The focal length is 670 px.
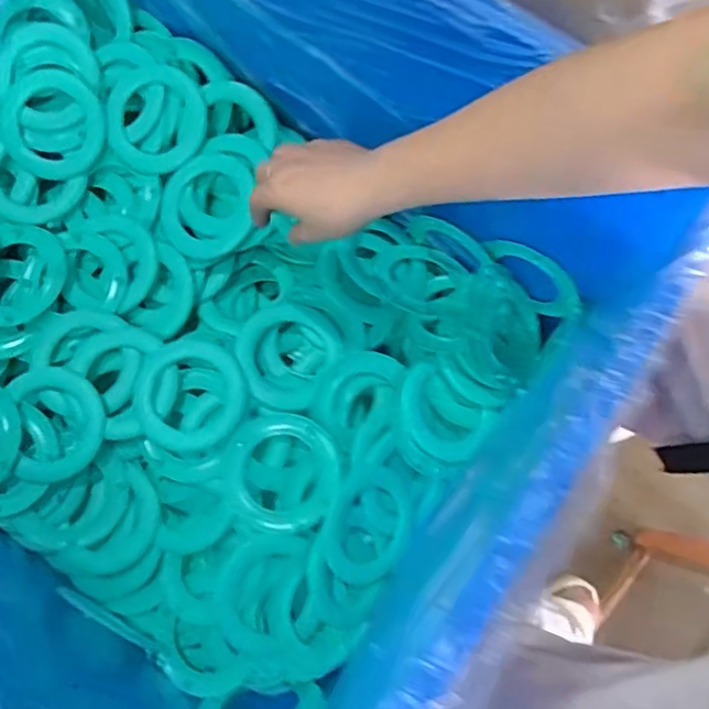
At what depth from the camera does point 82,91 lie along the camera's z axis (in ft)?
2.216

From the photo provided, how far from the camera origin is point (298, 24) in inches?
21.40

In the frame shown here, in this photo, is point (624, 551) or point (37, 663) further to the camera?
point (624, 551)

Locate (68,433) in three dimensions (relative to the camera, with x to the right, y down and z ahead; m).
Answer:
(-0.274, 0.075, 0.643)

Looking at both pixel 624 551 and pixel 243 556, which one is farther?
pixel 624 551

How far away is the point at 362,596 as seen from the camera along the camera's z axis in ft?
2.055

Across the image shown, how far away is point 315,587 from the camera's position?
59.4 centimetres

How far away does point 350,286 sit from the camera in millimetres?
667

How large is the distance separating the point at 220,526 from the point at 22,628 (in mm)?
197

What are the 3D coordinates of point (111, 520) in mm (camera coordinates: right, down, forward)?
(-234, 160, 648)

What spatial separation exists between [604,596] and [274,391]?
0.579 metres

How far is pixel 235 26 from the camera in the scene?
602 mm

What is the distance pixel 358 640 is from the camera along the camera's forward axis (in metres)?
0.625

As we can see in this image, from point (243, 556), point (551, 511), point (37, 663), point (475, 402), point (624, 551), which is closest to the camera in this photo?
point (551, 511)

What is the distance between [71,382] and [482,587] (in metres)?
0.455

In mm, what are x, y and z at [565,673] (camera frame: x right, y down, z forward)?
(150, 228, 488)

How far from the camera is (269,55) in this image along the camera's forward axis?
0.604m

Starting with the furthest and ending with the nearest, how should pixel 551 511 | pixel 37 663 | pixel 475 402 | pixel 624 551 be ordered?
pixel 624 551 > pixel 475 402 > pixel 37 663 > pixel 551 511

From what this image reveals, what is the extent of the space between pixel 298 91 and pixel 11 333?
36.7cm

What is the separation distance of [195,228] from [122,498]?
275 millimetres

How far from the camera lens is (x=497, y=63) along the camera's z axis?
0.445 meters

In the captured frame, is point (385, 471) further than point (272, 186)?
Yes

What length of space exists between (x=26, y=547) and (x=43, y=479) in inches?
2.73
